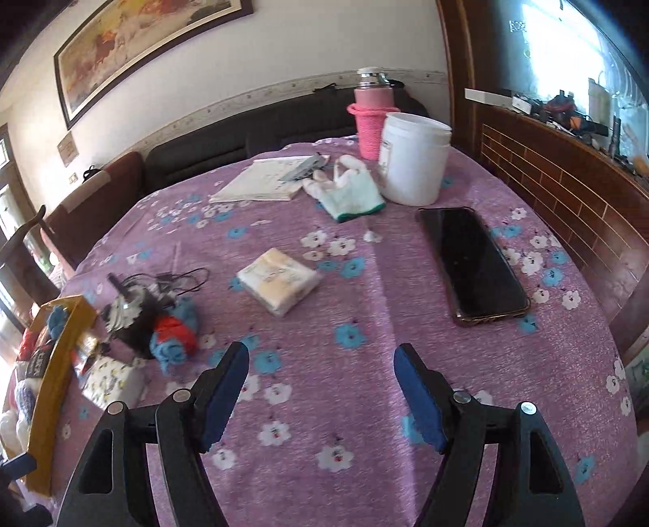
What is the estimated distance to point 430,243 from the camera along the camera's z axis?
9.31 inches

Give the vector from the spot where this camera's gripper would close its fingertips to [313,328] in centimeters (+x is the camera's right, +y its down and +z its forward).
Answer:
(-0.7, 0.2, 6.7)

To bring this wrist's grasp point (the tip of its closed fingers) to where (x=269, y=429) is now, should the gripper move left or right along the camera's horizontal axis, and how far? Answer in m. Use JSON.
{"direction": "left", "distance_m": 0.035}

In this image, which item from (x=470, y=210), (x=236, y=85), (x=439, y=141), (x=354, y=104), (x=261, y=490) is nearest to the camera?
(x=261, y=490)

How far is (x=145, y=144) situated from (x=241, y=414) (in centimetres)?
210.9

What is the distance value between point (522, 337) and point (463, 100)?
146.4 cm

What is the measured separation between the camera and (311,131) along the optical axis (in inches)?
48.58

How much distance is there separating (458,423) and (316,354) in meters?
0.129

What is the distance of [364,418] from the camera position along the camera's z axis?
5.46 inches

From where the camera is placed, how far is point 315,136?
1238mm

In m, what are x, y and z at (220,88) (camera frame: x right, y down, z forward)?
(-0.663, -1.258, 1.183)

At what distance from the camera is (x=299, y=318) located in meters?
0.206

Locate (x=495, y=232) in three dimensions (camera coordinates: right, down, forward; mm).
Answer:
(197, -53, 227)

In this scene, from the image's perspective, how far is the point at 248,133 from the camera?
1.236 meters

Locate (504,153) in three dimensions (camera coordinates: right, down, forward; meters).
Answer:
(0.777, -0.533, 0.734)

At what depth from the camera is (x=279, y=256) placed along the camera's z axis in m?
0.237

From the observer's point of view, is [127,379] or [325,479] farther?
[127,379]

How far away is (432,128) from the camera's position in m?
0.216

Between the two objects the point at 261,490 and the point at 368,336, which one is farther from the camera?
the point at 368,336

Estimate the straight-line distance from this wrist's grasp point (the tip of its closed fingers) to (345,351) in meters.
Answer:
0.053

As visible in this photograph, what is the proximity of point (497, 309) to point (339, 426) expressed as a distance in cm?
15.0

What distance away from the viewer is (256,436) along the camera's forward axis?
0.139 meters

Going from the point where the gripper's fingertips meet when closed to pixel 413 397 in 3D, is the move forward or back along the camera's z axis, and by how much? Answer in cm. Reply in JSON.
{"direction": "back", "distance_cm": 4.3}

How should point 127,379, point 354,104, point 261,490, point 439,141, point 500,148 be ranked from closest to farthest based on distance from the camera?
point 261,490, point 127,379, point 439,141, point 354,104, point 500,148

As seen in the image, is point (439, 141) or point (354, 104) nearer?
point (439, 141)

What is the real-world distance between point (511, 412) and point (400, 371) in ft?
0.178

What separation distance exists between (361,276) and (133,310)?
21.3cm
